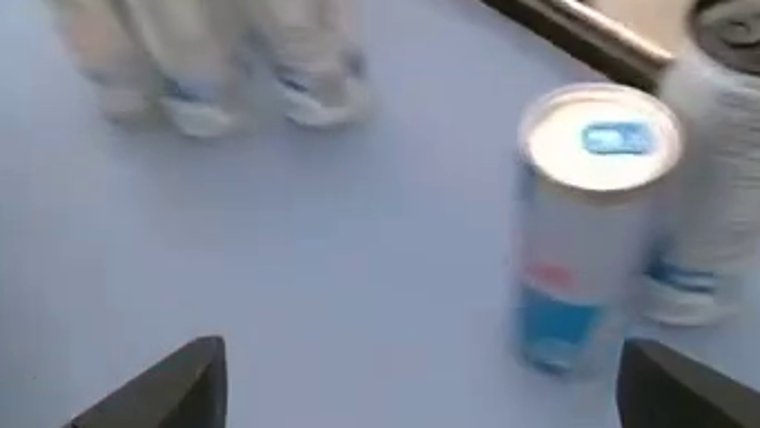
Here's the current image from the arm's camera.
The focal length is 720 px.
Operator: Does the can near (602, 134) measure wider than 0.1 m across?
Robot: no
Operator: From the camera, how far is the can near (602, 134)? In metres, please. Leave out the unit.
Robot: 0.249
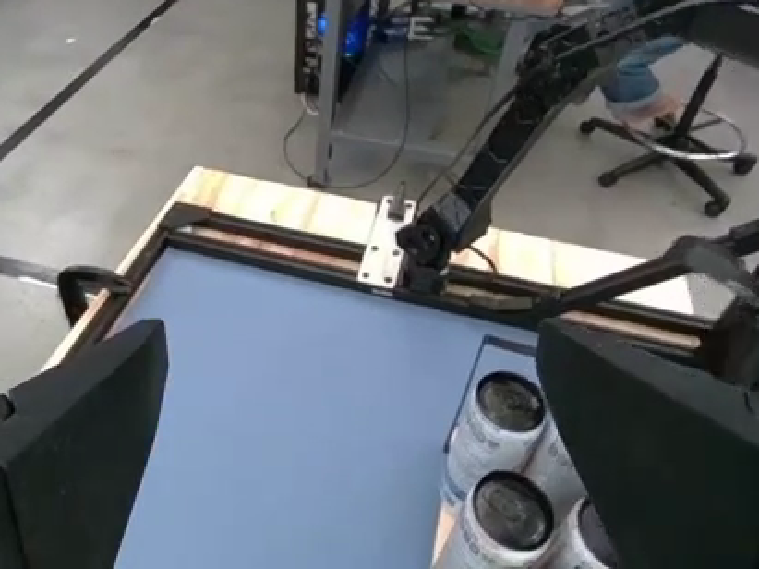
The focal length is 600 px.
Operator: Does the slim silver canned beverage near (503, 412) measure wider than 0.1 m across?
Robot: no
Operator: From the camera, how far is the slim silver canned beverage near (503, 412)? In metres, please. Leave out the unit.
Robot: 0.450
